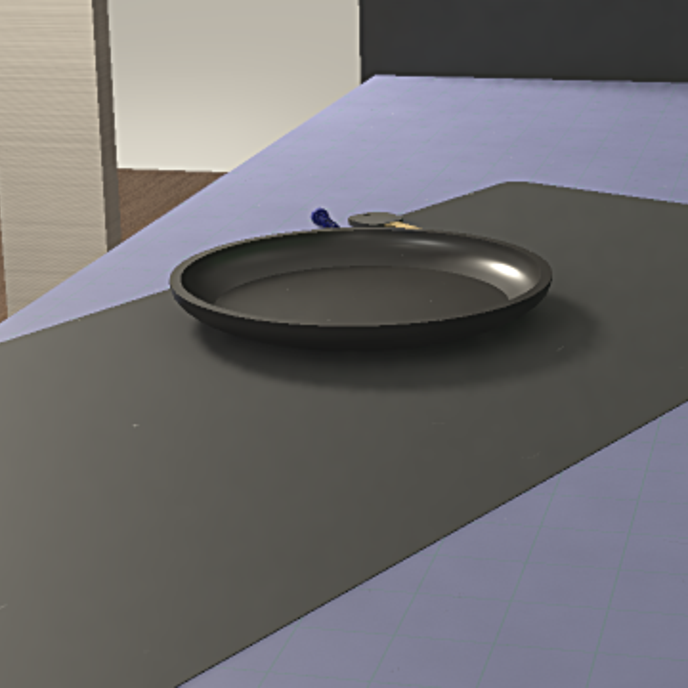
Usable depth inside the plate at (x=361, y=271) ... 0.014 metres
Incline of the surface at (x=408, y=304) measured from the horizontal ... 0°
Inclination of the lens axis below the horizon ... 17°
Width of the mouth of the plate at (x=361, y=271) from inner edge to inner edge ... 0.157 metres
